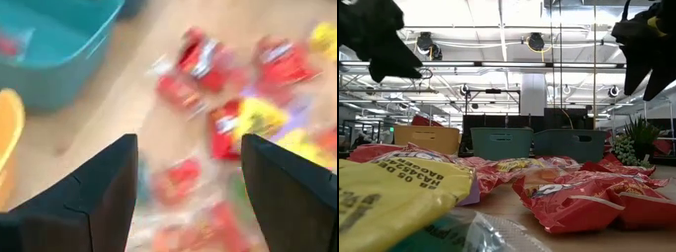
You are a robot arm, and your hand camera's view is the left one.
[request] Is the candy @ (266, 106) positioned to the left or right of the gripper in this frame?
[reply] right
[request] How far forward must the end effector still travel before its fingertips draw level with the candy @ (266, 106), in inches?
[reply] approx. 8.9 in
